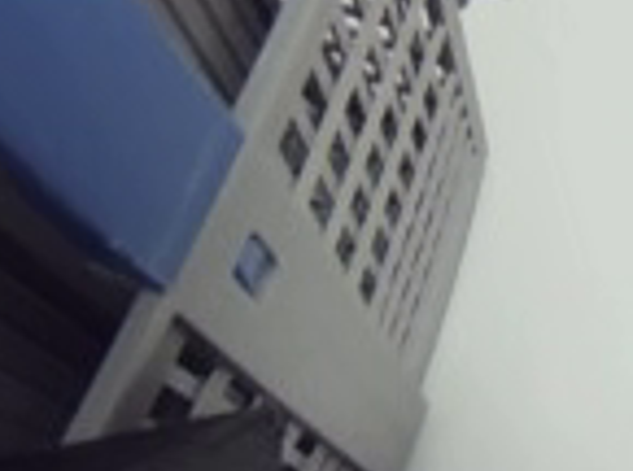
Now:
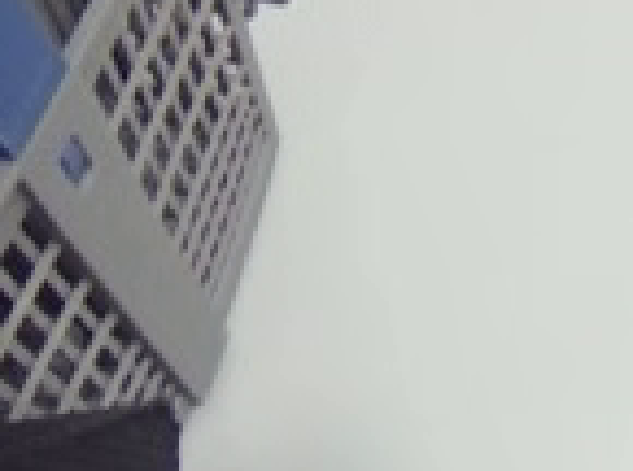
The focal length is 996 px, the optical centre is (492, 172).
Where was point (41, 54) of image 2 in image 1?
[202, 126]
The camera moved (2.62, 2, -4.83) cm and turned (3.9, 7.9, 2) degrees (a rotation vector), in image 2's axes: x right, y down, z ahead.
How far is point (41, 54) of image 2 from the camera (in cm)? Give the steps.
In image 1: (202, 126)
Lens distortion: too large to triangulate
Estimated depth ≈ 13.5 cm
